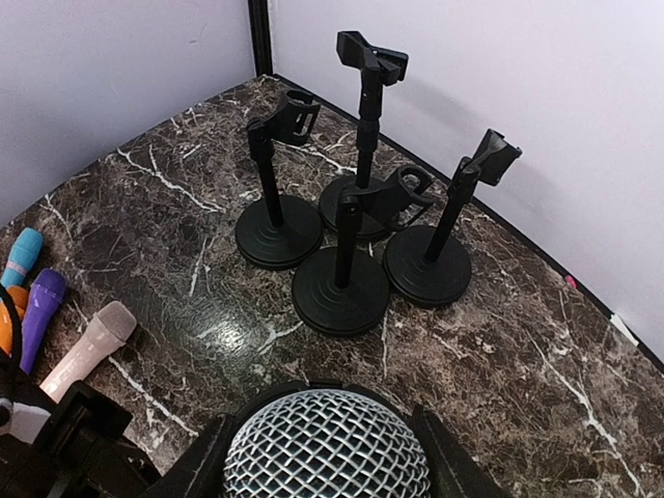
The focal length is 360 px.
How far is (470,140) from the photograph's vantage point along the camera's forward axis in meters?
0.464

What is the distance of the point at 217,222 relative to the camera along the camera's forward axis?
46.3cm

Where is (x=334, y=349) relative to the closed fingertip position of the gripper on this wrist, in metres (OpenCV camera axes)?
(0.013, 0.053, 0.275)

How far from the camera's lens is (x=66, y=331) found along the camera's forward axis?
36.5 centimetres

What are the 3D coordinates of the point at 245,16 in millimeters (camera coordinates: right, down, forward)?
(-160, -488, 620)

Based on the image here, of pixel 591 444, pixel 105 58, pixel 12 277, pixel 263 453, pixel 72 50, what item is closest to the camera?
pixel 263 453

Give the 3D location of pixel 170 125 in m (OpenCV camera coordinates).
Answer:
(-0.284, -0.234, 0.598)

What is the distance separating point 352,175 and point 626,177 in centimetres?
36.6

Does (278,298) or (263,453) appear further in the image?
(278,298)

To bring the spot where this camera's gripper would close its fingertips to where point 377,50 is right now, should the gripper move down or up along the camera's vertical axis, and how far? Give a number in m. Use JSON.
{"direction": "up", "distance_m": 0.237}

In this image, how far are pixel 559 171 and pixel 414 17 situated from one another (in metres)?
0.282

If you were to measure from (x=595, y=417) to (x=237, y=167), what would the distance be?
60.3cm

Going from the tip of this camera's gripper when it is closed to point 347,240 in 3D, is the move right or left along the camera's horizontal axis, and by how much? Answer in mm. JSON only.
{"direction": "right", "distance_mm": 21}

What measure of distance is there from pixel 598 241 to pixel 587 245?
0.019 meters

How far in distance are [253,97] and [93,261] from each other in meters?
0.425

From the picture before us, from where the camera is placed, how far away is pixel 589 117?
0.305 meters

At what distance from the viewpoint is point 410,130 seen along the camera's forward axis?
542mm

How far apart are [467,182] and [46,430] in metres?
0.344

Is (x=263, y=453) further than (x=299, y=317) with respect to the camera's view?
No

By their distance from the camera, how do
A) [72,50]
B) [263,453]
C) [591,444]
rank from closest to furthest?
[263,453] → [591,444] → [72,50]

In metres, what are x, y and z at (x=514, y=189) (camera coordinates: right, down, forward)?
(0.271, -0.086, 0.448)

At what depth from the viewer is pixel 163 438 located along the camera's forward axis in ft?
1.003

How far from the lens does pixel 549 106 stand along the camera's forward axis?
13.36 inches

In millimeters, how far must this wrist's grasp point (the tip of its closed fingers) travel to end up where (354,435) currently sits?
25

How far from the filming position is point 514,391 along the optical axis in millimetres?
335

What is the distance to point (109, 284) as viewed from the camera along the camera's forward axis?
406mm

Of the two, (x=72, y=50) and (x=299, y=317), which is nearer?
(x=299, y=317)
